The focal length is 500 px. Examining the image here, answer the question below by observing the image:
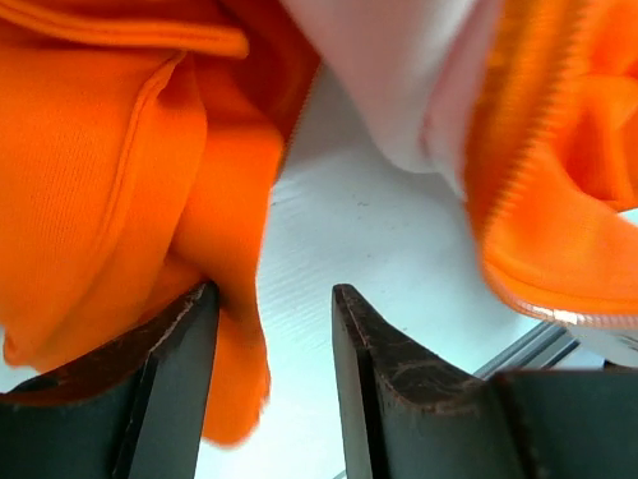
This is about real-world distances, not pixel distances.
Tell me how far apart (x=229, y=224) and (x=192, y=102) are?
36 millimetres

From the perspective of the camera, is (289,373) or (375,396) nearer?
(375,396)

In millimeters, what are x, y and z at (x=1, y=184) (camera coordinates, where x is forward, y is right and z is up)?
(117, -77, 13)

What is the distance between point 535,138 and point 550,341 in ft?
1.108

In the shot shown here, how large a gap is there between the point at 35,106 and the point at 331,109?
138 mm

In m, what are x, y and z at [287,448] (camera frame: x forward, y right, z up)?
(0.270, -0.017, -0.113)

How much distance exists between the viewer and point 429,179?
27.9 cm

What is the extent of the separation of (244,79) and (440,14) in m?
0.084

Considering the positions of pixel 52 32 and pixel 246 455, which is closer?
pixel 52 32

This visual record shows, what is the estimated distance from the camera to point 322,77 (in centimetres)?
22.2

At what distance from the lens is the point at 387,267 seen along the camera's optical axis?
278 mm

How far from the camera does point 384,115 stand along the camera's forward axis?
0.450 feet

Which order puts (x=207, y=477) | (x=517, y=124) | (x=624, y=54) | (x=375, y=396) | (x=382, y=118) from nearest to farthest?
(x=375, y=396), (x=517, y=124), (x=382, y=118), (x=624, y=54), (x=207, y=477)

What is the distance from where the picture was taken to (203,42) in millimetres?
135

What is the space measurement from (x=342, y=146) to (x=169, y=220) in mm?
124

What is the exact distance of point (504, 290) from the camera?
147mm

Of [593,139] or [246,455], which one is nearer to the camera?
[593,139]

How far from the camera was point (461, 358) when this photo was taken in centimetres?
34.1

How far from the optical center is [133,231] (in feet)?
0.420

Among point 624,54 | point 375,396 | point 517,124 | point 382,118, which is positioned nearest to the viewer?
point 375,396

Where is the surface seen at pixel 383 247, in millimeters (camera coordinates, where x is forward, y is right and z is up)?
(272, 34, -4)

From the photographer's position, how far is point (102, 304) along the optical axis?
5.18 inches
